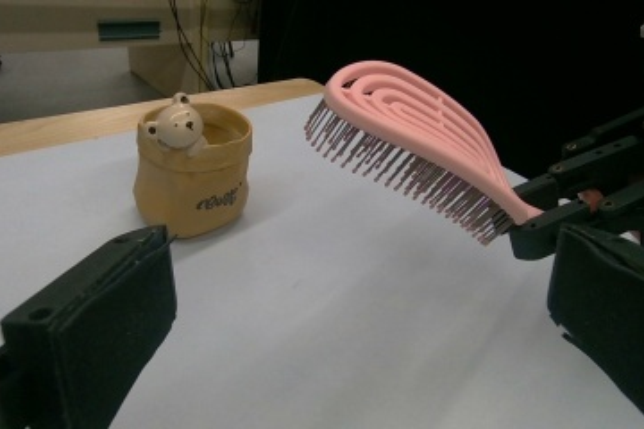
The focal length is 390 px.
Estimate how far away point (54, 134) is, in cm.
39.2
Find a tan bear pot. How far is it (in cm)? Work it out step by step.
Location: (190, 188)
Endpoints: (139, 168), (246, 172)
Apparent size = √((246 - 139)² + (172 - 168)²) = 107 px
Physical size ≈ 7.4 cm
Depth = focal length · physical size / apparent size = 390 · 7.4 / 107 = 27.0 cm
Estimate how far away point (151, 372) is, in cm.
20.9
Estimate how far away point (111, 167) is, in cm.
34.1
